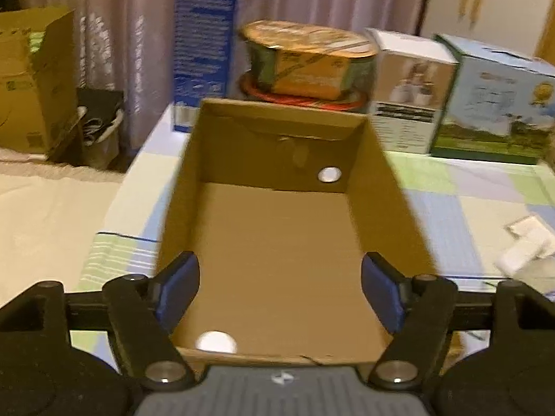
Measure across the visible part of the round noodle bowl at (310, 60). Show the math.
Physical span ≈ 20.0 cm
Opposite edges: (248, 59), (375, 73)
Apparent span = sqrt((375 - 248)^2 + (73 - 59)^2) = 128 px
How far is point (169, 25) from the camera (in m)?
1.53
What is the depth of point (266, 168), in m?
0.53
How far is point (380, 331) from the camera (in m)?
0.37
